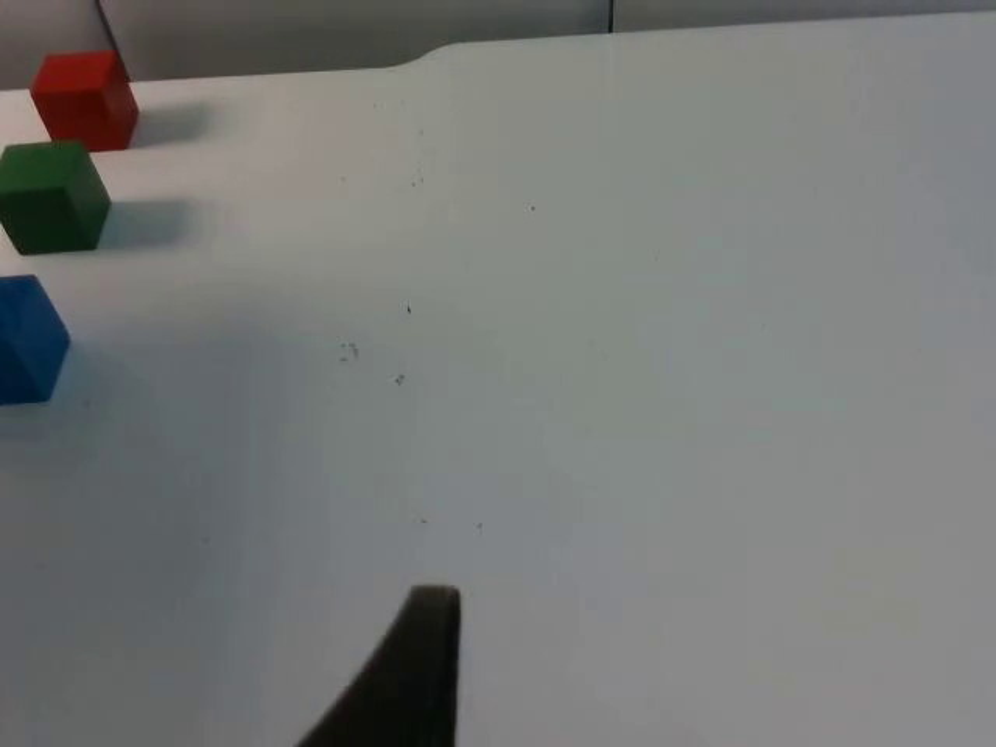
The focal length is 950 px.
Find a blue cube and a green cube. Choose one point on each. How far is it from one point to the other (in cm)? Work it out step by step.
Blue cube: at (33, 330), depth: about 50.8 cm
Green cube: at (53, 195), depth: about 56.8 cm
Difference across the image: about 8.6 cm
Depth difference = 56.8 - 50.8 = 6.0 cm
Distance = sqrt(difference across the image^2 + depth difference^2) = sqrt(8.6^2 + 6.0^2) = 10.5 cm
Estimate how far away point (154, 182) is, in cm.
64.6
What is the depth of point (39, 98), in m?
0.638
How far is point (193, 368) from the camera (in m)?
0.531
